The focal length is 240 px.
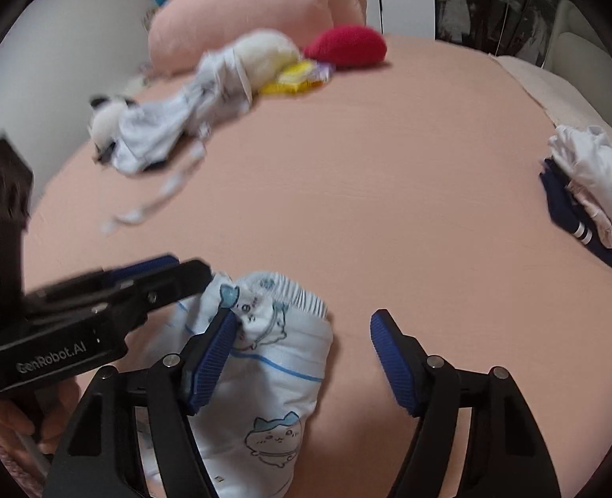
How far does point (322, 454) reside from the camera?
0.347 feet

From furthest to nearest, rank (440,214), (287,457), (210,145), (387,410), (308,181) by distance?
(210,145), (308,181), (440,214), (387,410), (287,457)

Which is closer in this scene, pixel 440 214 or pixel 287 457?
pixel 287 457

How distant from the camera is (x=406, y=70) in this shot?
0.367 meters

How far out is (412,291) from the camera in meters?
0.152

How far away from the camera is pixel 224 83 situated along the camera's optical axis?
0.989 ft

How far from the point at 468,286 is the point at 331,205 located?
126mm

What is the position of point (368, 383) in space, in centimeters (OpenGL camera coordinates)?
(3.7, -8.0, -12.6)

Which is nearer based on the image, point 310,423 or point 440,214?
point 310,423

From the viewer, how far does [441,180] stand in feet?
0.655

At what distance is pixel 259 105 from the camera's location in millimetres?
331

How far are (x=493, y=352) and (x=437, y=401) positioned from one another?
0.113 m

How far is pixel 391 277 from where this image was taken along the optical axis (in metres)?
0.160

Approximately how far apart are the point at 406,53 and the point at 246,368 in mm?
735

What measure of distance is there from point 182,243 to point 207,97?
250 mm

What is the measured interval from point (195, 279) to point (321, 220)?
4.21 inches

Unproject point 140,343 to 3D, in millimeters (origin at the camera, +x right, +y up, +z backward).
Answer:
(-131, -75, -150)

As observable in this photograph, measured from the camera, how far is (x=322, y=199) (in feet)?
0.673

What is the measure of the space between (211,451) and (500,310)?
0.672 feet

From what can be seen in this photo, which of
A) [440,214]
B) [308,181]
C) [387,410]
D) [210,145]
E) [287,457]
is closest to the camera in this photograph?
[287,457]

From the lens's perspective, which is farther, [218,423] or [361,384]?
[361,384]

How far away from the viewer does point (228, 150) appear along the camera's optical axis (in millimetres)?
271

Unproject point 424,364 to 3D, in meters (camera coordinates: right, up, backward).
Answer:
(0.041, -0.040, -0.071)
